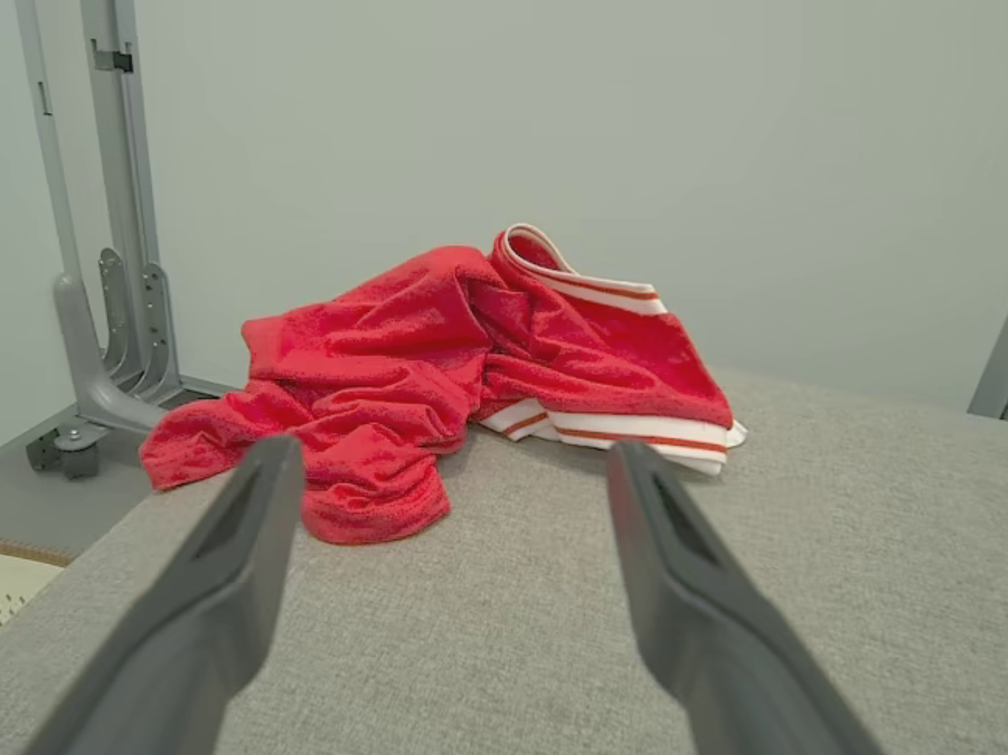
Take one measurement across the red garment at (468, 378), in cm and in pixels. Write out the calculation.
True size ≈ 28.4 cm
Edges: (144, 445), (685, 335)
Size in pixels = √((685 - 144)² + (445 - 335)²) = 552 px
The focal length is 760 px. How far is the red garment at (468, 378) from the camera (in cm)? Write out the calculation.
Depth = focal length · true size / size in pixels = 760 · 28.4 / 552 = 39.1 cm
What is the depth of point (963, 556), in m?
0.328
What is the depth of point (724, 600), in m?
0.077
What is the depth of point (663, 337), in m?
0.381
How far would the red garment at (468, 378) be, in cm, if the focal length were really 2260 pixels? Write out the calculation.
Depth = focal length · true size / size in pixels = 2260 · 28.4 / 552 = 116.3 cm
